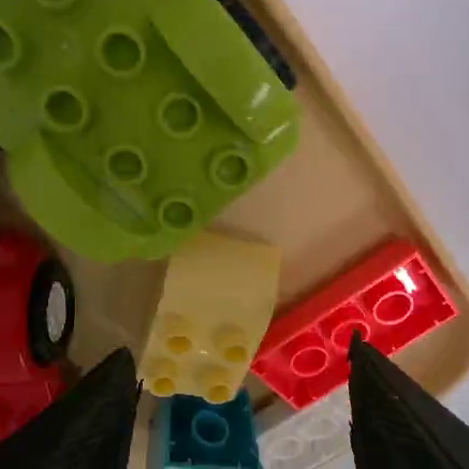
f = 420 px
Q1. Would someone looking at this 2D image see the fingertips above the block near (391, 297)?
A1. No.

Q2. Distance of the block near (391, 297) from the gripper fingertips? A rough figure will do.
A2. 6 cm.

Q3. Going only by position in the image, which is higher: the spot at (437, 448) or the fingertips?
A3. The fingertips.

